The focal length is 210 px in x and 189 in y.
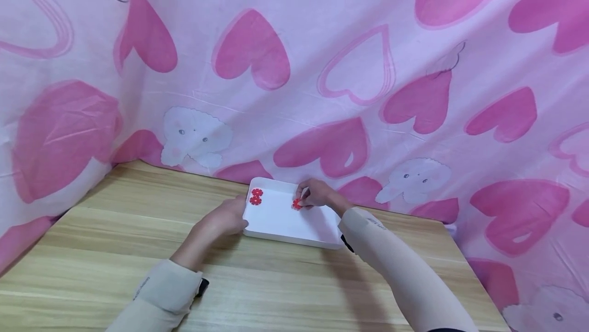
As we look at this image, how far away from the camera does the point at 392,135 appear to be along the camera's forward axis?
536 millimetres

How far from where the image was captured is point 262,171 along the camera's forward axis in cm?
59.0

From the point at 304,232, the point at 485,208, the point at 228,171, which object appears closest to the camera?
the point at 304,232

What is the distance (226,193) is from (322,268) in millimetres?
314

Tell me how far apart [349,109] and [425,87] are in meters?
0.176

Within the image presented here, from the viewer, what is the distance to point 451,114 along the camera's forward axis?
0.497 meters

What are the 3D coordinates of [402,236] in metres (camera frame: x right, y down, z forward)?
(0.312, 0.224, 0.610)

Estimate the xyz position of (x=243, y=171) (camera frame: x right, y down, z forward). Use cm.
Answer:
(-13.9, 1.8, 58.8)

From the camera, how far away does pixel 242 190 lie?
1.968 ft

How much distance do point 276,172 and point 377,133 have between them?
11.19 inches

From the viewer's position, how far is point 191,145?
524 millimetres

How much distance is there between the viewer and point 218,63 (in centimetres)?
42.1

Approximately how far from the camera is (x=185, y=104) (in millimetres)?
481

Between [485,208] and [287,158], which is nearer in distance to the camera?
[287,158]

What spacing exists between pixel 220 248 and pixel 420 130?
0.554m

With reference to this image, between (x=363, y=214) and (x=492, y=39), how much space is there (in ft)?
1.478

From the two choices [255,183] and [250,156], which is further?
[255,183]

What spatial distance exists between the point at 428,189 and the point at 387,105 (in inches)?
13.19

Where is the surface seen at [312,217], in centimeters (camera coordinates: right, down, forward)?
(5.2, 15.7, 58.4)

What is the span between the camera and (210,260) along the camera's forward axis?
44.2 centimetres

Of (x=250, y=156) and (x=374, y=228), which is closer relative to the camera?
(x=374, y=228)

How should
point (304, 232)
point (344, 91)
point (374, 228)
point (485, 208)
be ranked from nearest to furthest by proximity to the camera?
point (374, 228)
point (344, 91)
point (304, 232)
point (485, 208)

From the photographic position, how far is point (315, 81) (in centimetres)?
45.3
